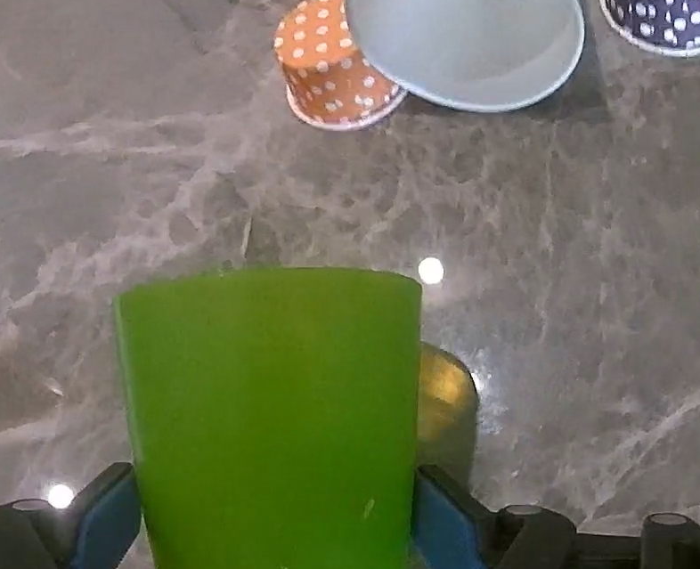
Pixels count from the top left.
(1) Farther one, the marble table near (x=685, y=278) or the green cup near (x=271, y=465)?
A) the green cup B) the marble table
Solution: B)
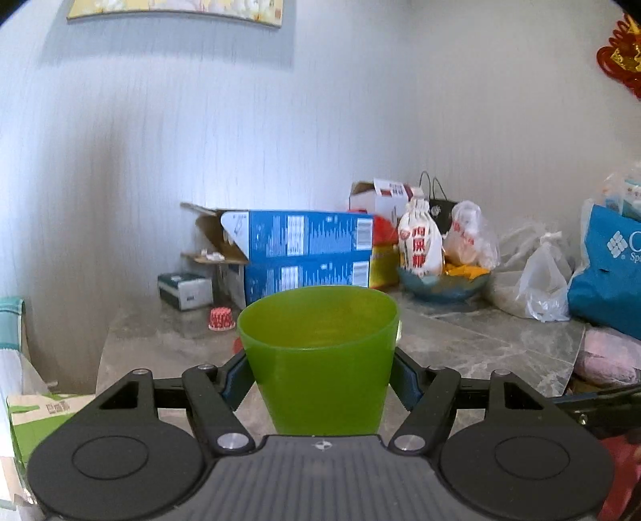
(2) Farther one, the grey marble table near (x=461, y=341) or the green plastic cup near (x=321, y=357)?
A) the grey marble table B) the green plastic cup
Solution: A)
